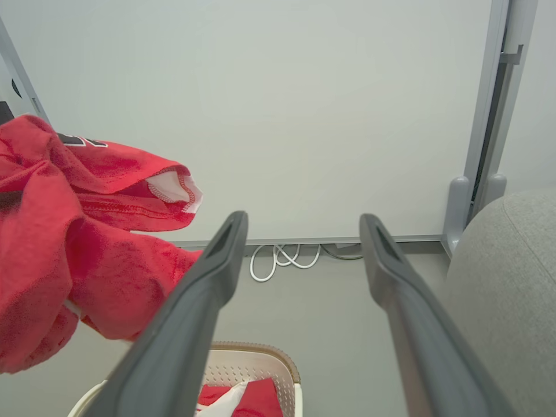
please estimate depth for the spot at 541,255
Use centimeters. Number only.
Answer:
25.5
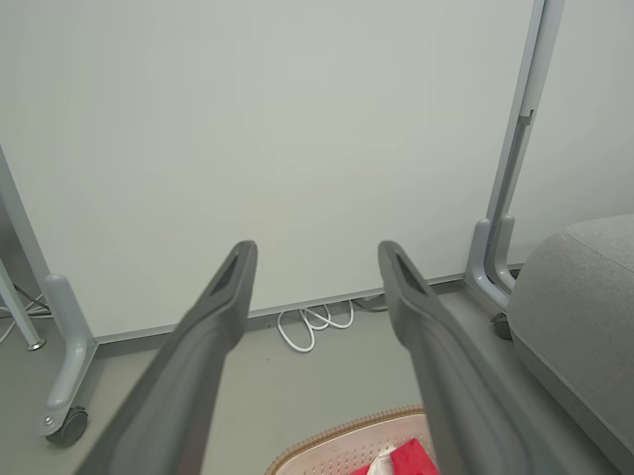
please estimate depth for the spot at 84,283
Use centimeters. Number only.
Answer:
63.8
